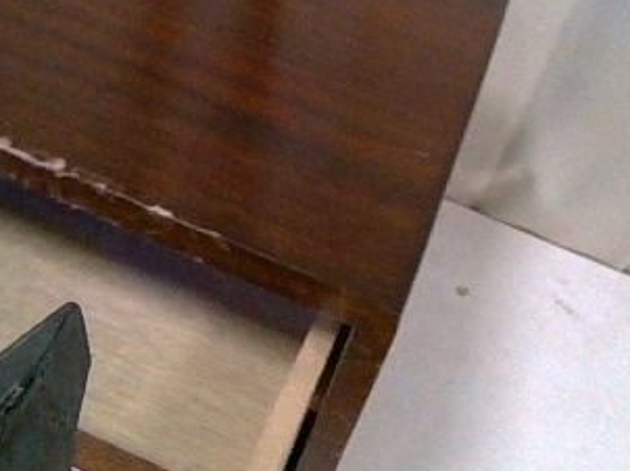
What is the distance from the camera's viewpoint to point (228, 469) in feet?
0.928

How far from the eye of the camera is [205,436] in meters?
0.290

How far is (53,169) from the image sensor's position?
0.249m

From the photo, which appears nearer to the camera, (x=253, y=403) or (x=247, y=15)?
(x=253, y=403)

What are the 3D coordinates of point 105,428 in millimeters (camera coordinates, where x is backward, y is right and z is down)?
(-286, -69, 63)

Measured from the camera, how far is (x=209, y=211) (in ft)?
0.820

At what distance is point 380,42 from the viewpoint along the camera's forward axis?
370 mm

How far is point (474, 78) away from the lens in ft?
1.206

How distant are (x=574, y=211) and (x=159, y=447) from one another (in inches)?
16.32

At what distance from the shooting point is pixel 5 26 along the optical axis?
301mm

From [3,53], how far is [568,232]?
0.460 meters

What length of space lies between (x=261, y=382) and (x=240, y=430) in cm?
2.2

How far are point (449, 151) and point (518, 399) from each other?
0.267 m

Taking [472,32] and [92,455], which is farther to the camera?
[472,32]

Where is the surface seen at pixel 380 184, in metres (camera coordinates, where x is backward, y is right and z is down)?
(-0.284, 0.023, -0.018)

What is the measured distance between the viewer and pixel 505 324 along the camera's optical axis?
57.5cm

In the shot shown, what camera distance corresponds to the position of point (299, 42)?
349mm

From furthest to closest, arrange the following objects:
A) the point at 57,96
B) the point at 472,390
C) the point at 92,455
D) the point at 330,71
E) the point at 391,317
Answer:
the point at 472,390, the point at 330,71, the point at 57,96, the point at 391,317, the point at 92,455

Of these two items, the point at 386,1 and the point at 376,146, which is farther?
the point at 386,1

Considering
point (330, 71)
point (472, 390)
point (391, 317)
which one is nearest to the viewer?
point (391, 317)

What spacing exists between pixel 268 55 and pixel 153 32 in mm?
46

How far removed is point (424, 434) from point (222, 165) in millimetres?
279

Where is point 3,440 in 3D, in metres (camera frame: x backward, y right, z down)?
(-0.082, -0.029, 0.019)
